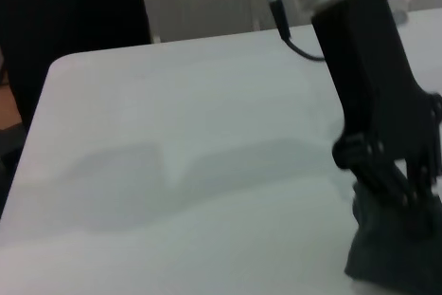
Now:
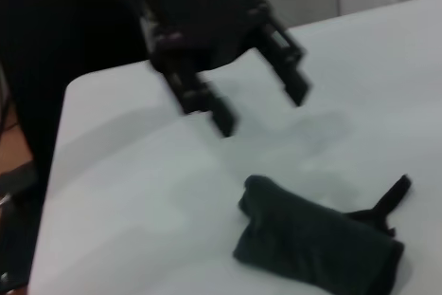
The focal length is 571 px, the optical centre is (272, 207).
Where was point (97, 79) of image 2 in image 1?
[82, 60]
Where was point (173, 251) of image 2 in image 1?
[135, 260]
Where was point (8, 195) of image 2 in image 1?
out of view
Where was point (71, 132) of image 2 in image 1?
[49, 117]
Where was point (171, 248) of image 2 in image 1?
[133, 256]
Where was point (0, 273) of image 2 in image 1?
out of view
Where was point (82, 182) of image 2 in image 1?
[53, 174]
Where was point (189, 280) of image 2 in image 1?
[147, 294]
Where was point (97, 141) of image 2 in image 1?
[73, 130]
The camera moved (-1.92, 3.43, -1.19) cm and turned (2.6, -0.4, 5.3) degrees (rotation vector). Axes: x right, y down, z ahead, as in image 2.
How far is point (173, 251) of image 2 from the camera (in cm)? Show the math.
Match in image 1: (135, 260)
Lens distortion: small
Without the rotation = (135, 260) rotated by (-2.6, 0.4, -5.3) degrees = (145, 298)
Disparity in y = 298 - 251 = 47 px
Pixels from centre = 298 - 207 = 91 px
Depth = (focal length · move down - pixels from centre · move ahead) / disparity = (571 · 3.43 - 91 · (-1.19)) / 47 = (1958.53 - (-108.29)) / 47 = 2066.82 / 47 = 44.0 cm
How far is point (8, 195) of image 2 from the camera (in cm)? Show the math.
Match in image 1: out of view, so can't triangulate
Estimated depth ≈ 173.5 cm
